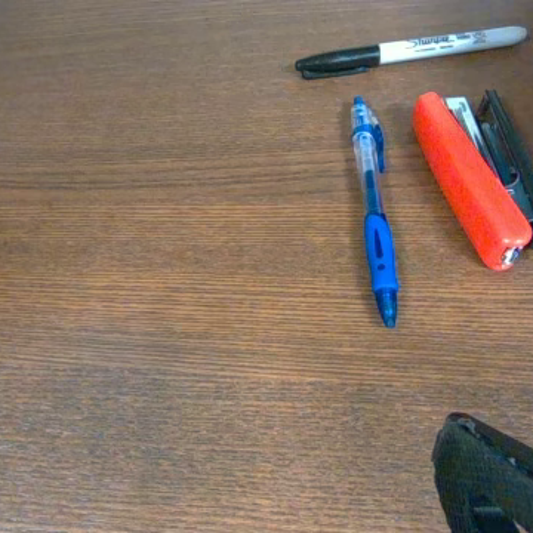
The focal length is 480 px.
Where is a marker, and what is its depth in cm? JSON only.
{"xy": [345, 61], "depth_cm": 29.6}
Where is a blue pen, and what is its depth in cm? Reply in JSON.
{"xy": [369, 132], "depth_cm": 25.9}
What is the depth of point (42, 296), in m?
0.25
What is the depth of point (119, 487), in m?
0.19
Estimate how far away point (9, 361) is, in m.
0.23
